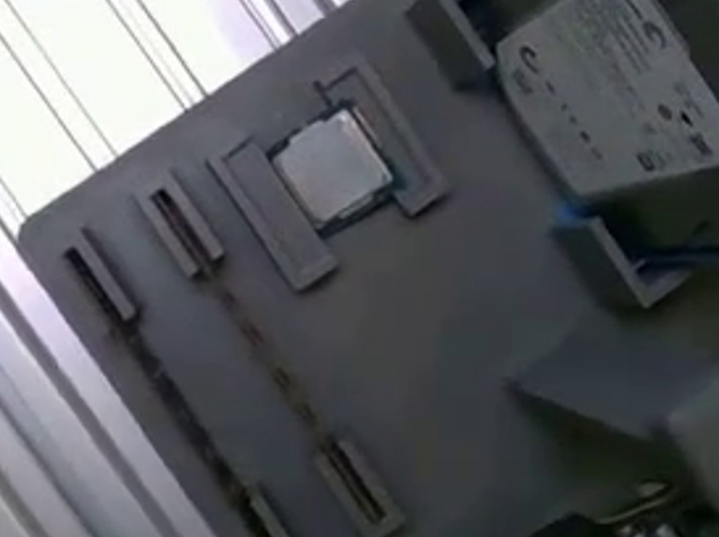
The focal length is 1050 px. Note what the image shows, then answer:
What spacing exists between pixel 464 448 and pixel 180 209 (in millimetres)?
134

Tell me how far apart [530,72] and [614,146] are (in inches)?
1.50

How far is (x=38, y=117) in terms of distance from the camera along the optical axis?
1.190 ft

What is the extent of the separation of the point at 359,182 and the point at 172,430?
10.9cm

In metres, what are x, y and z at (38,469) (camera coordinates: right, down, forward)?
(-0.116, 0.073, 0.363)

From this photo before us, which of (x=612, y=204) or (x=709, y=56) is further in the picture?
(x=612, y=204)

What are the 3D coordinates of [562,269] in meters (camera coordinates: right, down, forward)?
(0.070, 0.001, 0.388)

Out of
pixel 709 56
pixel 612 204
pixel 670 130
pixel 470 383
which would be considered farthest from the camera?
pixel 470 383

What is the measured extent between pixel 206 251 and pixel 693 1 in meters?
0.17

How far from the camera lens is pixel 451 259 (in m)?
0.38

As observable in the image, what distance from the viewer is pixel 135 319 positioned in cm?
36.2

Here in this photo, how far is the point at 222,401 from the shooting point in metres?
0.37

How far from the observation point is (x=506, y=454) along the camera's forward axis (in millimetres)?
385

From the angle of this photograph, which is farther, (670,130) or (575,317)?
(575,317)

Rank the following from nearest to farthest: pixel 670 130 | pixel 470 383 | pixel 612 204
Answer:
1. pixel 670 130
2. pixel 612 204
3. pixel 470 383

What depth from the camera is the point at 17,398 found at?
362mm

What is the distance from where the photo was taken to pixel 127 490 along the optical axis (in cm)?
36.8

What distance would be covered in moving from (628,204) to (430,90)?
0.261 feet

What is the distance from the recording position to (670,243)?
33.8 centimetres

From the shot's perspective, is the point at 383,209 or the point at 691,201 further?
the point at 383,209

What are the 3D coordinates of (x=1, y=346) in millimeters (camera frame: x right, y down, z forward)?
(-129, 28, 361)

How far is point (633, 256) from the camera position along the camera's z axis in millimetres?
367

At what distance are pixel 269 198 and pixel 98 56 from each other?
0.266 feet
